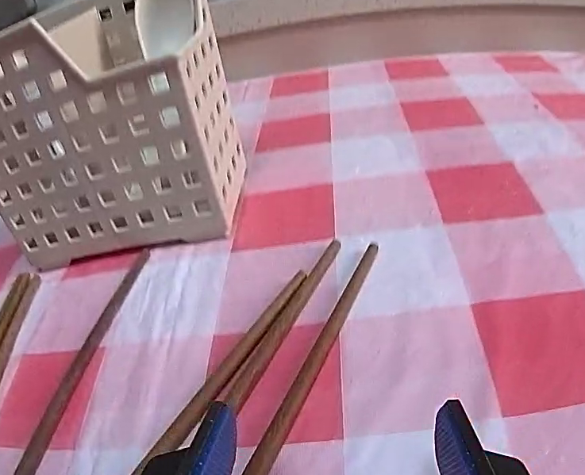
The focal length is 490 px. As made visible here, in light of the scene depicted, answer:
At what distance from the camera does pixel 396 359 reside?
183 millimetres

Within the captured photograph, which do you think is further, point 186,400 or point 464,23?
point 464,23

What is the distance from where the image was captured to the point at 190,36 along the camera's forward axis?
0.256 m

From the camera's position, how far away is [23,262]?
0.312 meters

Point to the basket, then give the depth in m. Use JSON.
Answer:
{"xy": [95, 152], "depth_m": 0.239}

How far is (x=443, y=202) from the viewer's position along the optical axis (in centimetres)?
26.1

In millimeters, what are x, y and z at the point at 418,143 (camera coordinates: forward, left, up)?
(323, -85, 66)

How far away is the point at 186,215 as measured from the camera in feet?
0.865

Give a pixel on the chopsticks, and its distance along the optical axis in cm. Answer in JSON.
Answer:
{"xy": [71, 374], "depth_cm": 21.0}

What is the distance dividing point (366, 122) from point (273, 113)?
0.300 feet

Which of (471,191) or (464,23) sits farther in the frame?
(464,23)

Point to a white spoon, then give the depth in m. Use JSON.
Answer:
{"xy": [167, 9], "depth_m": 0.255}

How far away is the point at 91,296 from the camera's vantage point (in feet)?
0.850

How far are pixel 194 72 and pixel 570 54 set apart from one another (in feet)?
1.407

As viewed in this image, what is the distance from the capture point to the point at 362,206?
0.892ft

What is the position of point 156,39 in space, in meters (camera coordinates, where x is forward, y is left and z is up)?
(0.258, 0.079, 0.115)

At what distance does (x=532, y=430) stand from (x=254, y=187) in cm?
22.2

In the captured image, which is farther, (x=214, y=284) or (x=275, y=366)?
(x=214, y=284)

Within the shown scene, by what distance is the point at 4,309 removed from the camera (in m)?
0.264

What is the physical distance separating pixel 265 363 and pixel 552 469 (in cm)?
11.7
